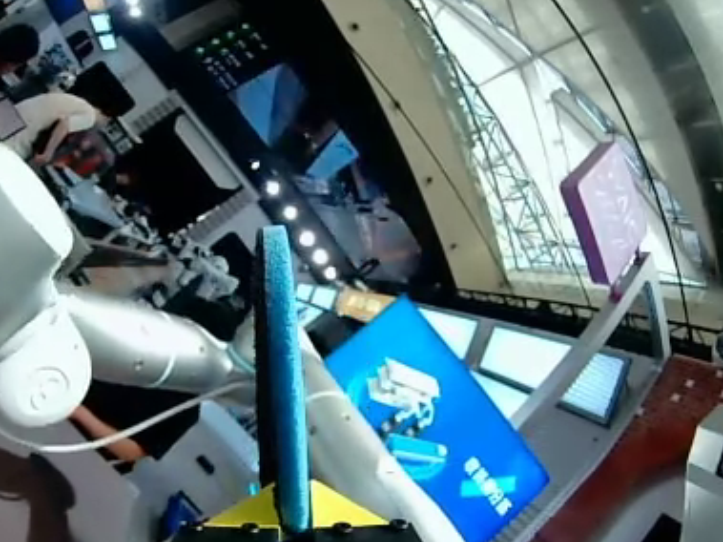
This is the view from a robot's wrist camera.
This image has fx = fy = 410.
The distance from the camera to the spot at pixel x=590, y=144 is 4.48 meters.
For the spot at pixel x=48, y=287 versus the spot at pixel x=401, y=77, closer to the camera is the spot at pixel x=48, y=287.
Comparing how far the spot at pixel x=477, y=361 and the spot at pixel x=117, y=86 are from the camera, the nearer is the spot at pixel x=477, y=361.
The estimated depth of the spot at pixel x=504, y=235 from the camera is 6.12 meters.
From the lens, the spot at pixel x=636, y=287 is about 2.02 meters away.
